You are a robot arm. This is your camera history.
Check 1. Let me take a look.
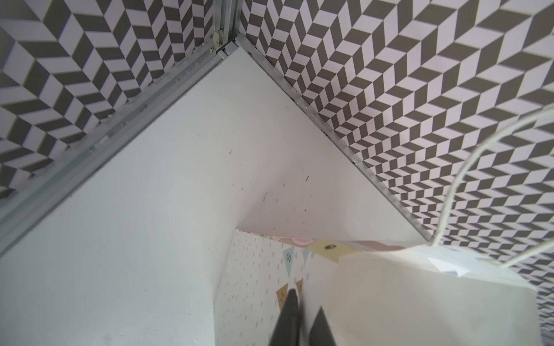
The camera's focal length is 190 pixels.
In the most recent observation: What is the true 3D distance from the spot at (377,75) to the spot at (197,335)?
Approx. 46.0 cm.
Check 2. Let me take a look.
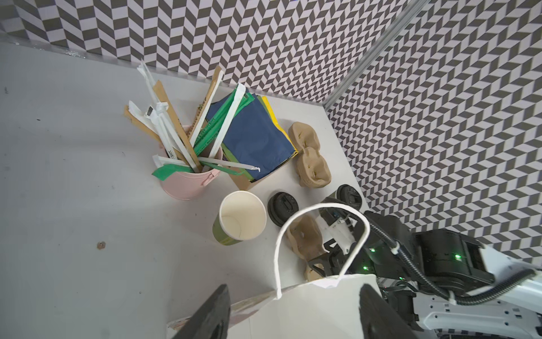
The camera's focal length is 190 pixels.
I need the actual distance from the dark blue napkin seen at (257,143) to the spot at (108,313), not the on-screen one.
Approx. 39.1 cm.
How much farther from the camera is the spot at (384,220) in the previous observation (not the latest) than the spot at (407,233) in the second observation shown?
17.8 cm.
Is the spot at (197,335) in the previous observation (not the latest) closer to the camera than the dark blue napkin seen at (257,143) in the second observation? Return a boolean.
True
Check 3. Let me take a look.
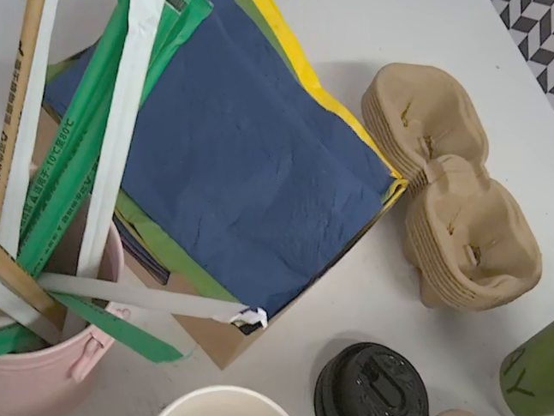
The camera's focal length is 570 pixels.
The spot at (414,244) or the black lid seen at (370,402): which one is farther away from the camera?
The spot at (414,244).
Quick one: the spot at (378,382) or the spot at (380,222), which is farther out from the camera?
The spot at (380,222).
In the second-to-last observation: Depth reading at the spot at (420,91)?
Approx. 65.3 cm.
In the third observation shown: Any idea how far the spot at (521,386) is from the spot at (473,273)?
Approx. 10.0 cm.
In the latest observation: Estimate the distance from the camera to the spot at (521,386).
Approx. 46.2 cm.
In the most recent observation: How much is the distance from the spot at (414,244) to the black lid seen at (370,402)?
Approx. 14.0 cm.
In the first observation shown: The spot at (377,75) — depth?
Approx. 30.9 cm.
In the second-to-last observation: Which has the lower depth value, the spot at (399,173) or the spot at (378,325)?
The spot at (378,325).
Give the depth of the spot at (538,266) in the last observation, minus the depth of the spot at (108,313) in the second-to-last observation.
19.8 cm.
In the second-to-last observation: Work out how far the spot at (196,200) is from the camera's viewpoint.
Approx. 42.0 cm.
